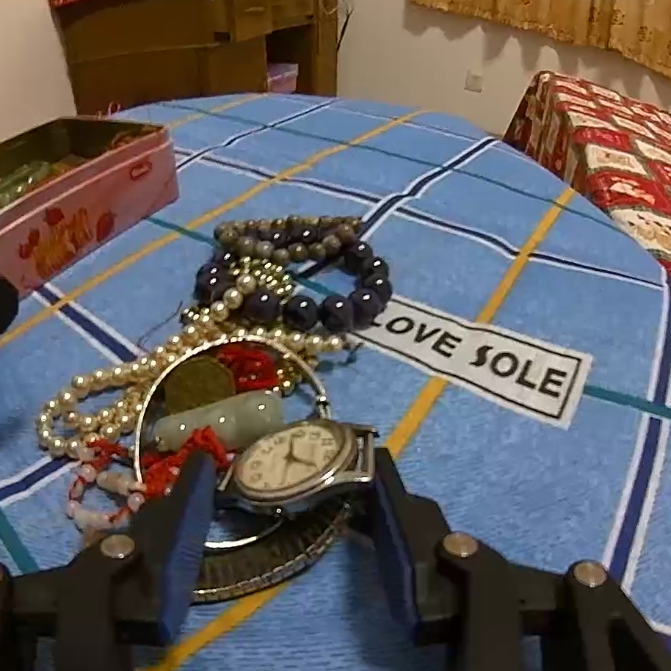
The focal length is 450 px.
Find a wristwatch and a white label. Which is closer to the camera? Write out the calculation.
Wristwatch: pixel (307, 462), depth ~ 10.9 cm
White label: pixel (531, 376), depth ~ 14.2 cm
Depths: 10.9 < 14.2
Closer to the camera: wristwatch
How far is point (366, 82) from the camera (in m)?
1.924
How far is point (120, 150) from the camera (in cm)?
21.8
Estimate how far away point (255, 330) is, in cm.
16.2
